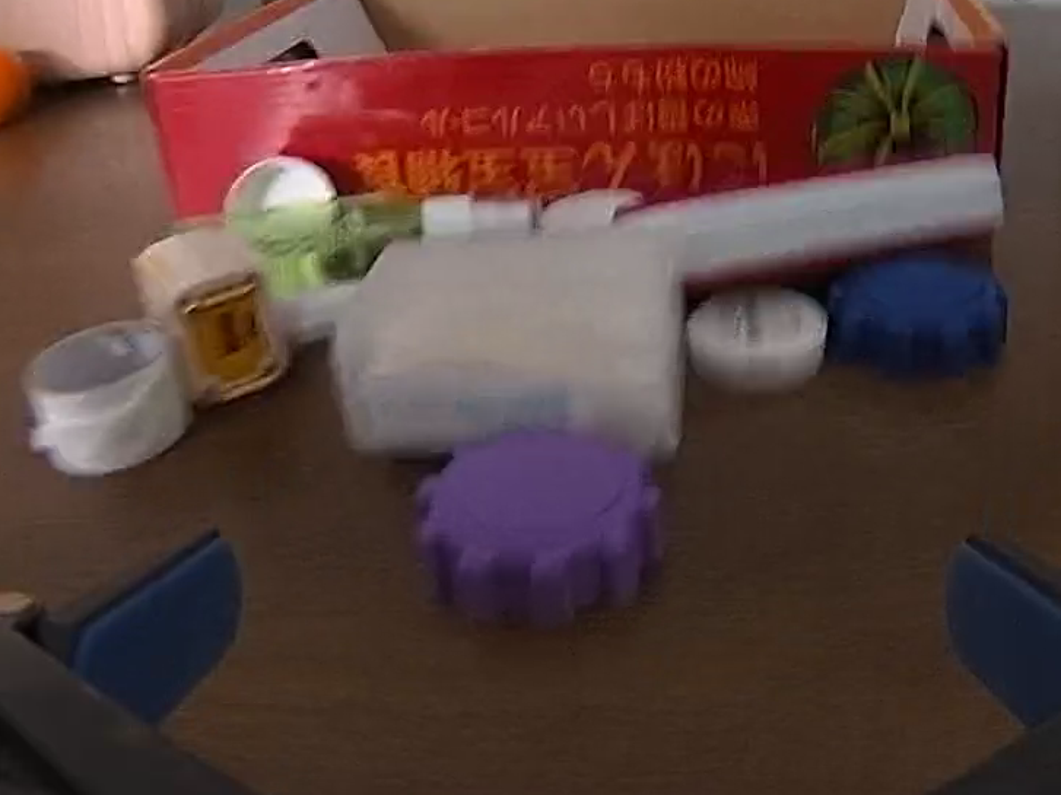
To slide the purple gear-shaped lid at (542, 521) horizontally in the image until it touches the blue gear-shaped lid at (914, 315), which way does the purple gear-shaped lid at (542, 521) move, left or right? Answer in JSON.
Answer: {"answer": "right"}
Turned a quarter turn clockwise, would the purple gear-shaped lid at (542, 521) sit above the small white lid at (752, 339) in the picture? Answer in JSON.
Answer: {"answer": "yes"}
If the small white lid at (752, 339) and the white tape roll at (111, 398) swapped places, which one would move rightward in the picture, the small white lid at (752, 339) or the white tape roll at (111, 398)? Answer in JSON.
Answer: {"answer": "the white tape roll"}
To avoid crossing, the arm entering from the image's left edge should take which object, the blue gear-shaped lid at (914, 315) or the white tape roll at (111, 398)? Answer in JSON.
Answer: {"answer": "the white tape roll"}
